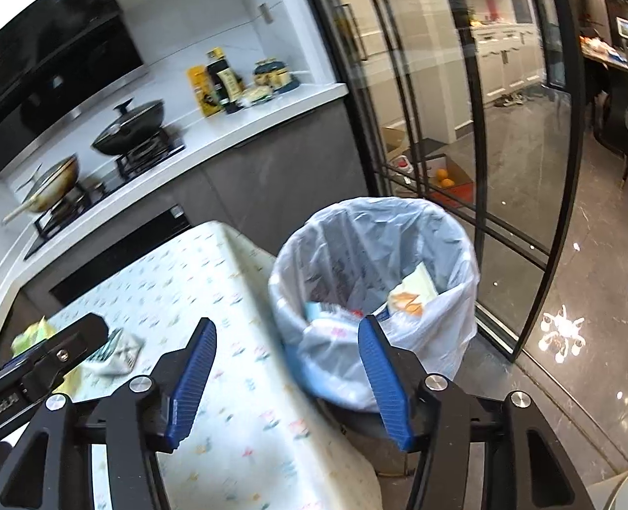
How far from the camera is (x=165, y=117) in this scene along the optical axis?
1167 millimetres

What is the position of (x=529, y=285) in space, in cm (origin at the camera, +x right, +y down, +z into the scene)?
(60.0, 8.5, 69.2)

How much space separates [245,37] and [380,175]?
2.971 ft

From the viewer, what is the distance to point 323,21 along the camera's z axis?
769 mm

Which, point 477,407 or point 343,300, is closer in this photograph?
point 477,407

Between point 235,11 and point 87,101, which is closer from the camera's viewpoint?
point 87,101

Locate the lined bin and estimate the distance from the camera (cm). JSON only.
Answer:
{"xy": [376, 257], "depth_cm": 49.3}

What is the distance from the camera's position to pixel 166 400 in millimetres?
69

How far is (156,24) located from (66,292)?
117.6 centimetres

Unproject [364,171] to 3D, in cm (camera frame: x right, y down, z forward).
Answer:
(19.4, -31.4, 111.7)

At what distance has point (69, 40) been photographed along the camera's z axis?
2.002 feet

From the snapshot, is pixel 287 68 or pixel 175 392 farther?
pixel 287 68

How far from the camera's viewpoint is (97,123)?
102.0 centimetres

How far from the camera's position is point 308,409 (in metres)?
0.283

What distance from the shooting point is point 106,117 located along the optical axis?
1.028 metres

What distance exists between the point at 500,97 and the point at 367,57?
50.3cm

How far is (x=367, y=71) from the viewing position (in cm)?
87.3

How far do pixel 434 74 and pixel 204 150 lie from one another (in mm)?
660
